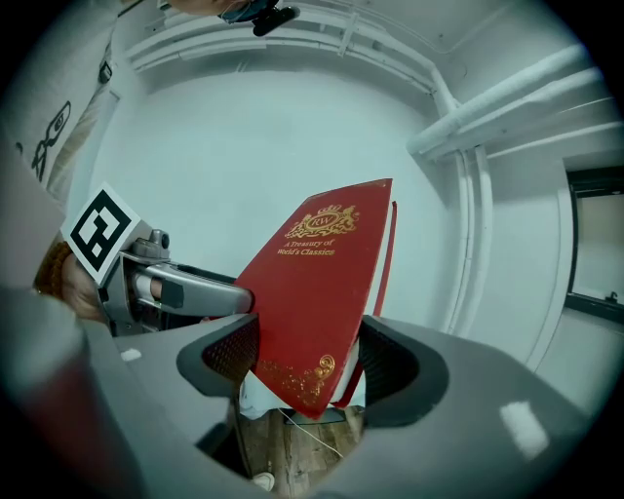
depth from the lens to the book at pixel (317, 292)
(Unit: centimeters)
Approx. 9.9 centimeters.
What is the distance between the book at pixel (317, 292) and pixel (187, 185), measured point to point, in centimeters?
Approx. 120.9 centimeters.
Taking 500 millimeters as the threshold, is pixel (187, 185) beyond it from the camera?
Yes.
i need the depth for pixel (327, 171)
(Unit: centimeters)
Approx. 97.3 centimeters.
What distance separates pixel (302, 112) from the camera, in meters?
Approx. 0.907 meters.
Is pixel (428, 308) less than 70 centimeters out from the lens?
No.
